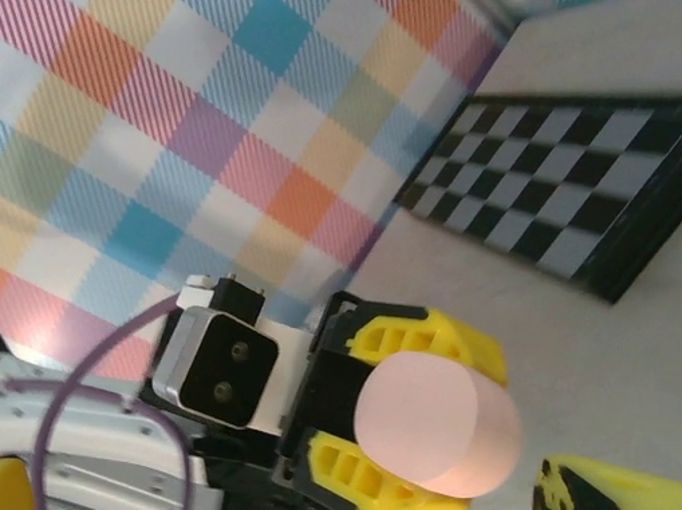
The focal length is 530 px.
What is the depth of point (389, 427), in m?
0.171
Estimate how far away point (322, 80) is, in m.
0.782
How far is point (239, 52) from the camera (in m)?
0.736
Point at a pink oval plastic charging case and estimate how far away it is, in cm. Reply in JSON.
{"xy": [434, 422], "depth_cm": 15.6}
